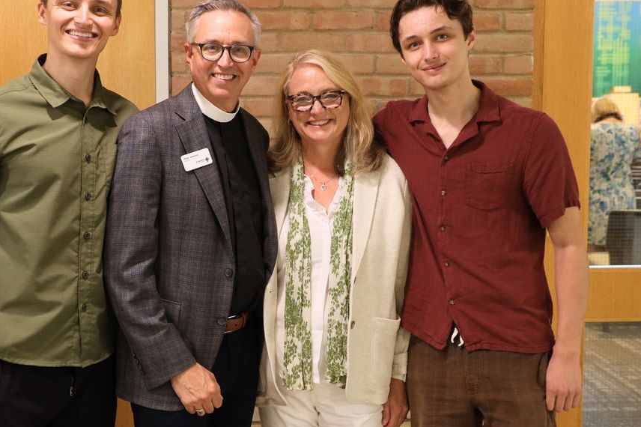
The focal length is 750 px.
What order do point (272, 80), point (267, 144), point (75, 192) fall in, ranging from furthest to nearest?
point (272, 80), point (267, 144), point (75, 192)

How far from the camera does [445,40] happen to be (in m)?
2.11

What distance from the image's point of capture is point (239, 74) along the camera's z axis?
2.02 meters

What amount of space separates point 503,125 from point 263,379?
3.25 ft

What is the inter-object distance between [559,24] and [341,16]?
2.84 feet

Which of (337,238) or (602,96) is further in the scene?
(602,96)

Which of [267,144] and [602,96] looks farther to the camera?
[602,96]

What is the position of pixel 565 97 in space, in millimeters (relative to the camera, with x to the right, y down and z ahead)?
(977, -463, 3025)

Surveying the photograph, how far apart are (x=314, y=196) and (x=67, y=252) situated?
0.69m

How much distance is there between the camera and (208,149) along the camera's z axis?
6.45ft

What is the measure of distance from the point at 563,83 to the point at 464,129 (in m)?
1.11

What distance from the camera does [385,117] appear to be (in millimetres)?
2341

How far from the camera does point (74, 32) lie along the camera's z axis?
1.91 m

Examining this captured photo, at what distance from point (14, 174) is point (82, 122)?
0.22 meters

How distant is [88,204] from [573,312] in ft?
4.46

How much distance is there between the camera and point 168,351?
188 centimetres

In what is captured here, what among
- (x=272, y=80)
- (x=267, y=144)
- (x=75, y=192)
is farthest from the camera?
(x=272, y=80)

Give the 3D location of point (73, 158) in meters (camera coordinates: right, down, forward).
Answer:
(-0.62, -0.14, 1.90)

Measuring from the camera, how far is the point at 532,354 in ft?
6.97

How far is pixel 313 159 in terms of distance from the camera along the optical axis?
221 cm

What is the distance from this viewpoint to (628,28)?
308 centimetres

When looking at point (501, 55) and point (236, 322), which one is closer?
point (236, 322)

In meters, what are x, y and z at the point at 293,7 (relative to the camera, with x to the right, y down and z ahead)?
(-0.10, -0.78, 2.90)
